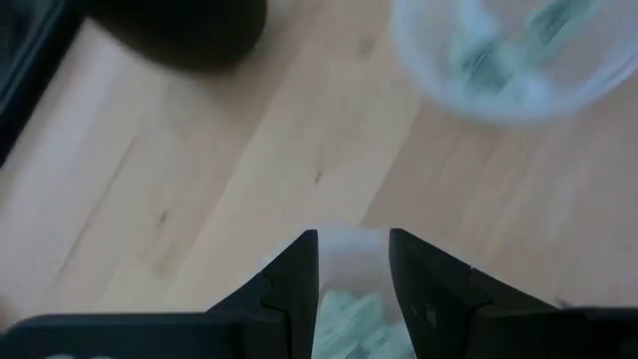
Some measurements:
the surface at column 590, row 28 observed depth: 15cm
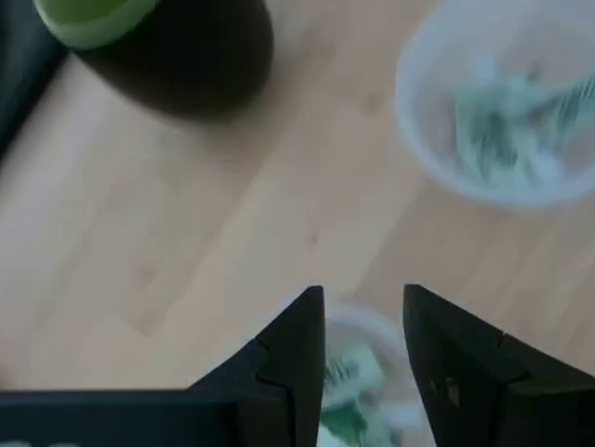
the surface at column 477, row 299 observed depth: 20cm
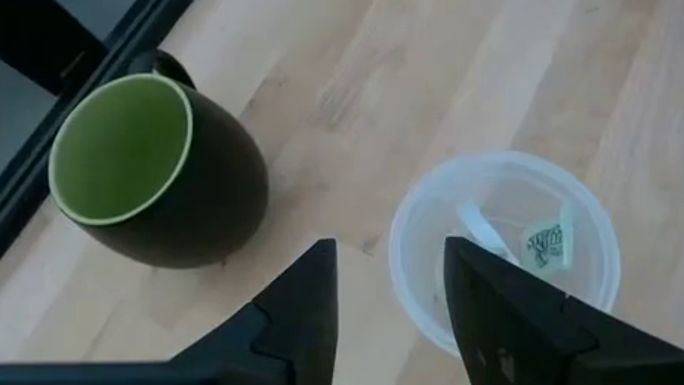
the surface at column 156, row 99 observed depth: 26cm
